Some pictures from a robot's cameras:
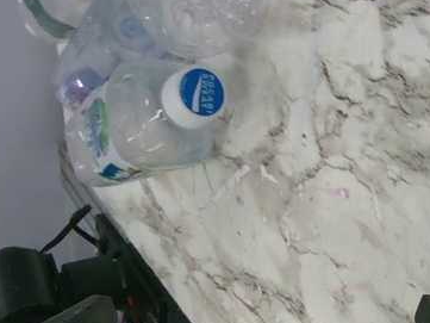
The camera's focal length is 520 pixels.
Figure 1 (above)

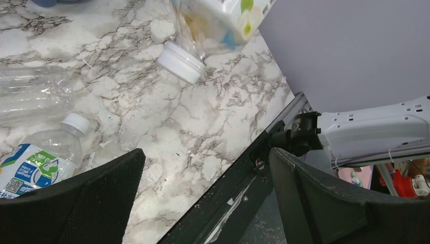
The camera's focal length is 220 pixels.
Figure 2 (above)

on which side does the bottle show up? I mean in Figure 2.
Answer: Left
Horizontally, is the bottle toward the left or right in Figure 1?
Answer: Left
